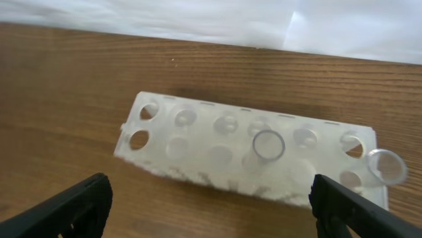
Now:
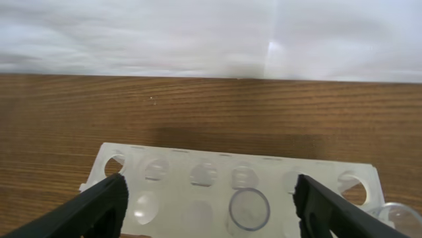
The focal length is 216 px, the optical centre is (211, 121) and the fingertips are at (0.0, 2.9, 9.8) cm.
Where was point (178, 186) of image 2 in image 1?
[203, 133]
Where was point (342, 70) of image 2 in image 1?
[358, 47]
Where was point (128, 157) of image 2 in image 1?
[161, 105]
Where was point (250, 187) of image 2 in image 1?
[270, 130]
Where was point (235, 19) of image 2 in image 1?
out of view
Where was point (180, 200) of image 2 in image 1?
[205, 144]
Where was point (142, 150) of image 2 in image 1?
[174, 100]
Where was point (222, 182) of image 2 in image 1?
[241, 134]
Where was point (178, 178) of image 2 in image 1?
[203, 127]
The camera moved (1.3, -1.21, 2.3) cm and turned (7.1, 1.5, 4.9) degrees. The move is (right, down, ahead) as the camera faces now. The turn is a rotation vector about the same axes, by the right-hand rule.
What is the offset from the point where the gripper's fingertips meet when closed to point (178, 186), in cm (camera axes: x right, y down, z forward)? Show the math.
Same point in image 1: (203, 133)
Lens distortion: small
Corrected for the turn = (203, 133) rotated by (-7.1, -1.5, -4.9) degrees = (199, 161)
Shift in y = 161 - 186 = -25 px
Pixels from centre = 161 - 121 = 40 px
Depth = (focal length * move down - pixels from centre * move ahead) / shift = (216 * (-1.21) - 40 * 2.3) / (-25) = (-261.36 - 92) / (-25) = -353.36 / (-25) = 14.1 cm
Right of the camera = (x - centre x) * depth / focal length = (178 - 211) * 14.1 / 216 = -2.2 cm
Down from the camera = (y - centre y) * depth / focal length = (186 - 121) * 14.1 / 216 = 4.2 cm
From the fingertips = (right, down, depth) - fingertips = (-2.2, 4.2, 14.1) - (0.0, 2.9, 9.8) = (-2.2, 1.3, 4.3) cm
Would the fingertips close on that exact spot? no
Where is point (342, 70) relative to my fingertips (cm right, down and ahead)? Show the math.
Same point in image 1: (358, 47)
Lens distortion: small
Corrected for the turn = (358, 47) rotated by (-7.1, -1.5, -4.9) degrees = (339, 66)
Shift in y = 66 - 70 = -4 px, too small to triangulate
Depth by eye ≈ 25.7 cm
Right of the camera ≈ 15.8 cm
Down from the camera ≈ -6.1 cm
From the fingertips = (right, down, depth) - fingertips = (15.8, -6.1, 25.7) - (0.0, 2.9, 9.8) = (15.8, -9.0, 15.9) cm
Would the fingertips close on that exact spot? no
